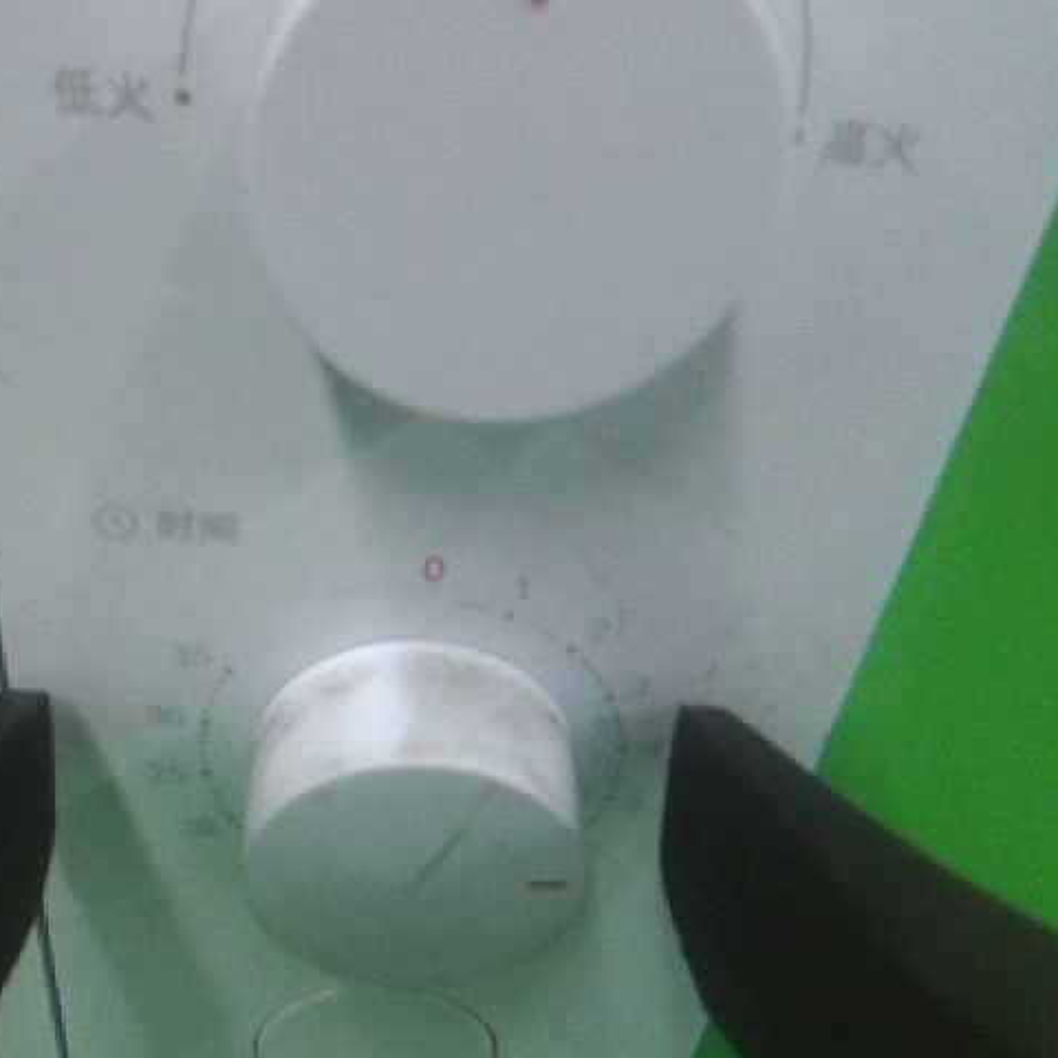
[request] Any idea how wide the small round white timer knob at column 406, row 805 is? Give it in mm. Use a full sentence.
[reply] Edge to edge, the small round white timer knob at column 406, row 805 spans 35 mm.
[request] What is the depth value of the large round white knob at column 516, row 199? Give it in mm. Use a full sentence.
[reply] Seen from the camera, the large round white knob at column 516, row 199 lies at a depth of 76 mm.
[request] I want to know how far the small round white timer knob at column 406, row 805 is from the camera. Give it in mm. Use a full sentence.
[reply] The small round white timer knob at column 406, row 805 lies at roughly 110 mm from the camera.
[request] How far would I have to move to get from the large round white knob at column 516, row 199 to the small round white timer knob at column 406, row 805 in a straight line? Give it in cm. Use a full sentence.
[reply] The straight-line distance between the large round white knob at column 516, row 199 and the small round white timer knob at column 406, row 805 is 6.2 cm.
